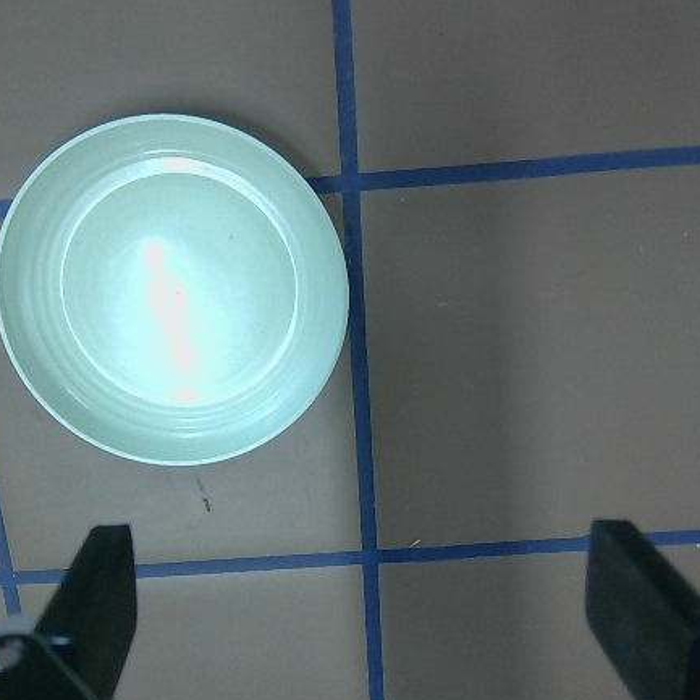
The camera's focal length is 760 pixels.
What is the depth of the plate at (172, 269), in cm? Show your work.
Actual size ~ 19.4 cm
Opposite edges: (170, 115), (170, 463)
Apparent size = 463 - 115 = 348 px
Distance from the camera = focal length * actual size / apparent size = 760 * 19.4 / 348 = 42.4 cm
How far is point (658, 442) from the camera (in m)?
0.463
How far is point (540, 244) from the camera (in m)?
0.431
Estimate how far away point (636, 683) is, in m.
0.123
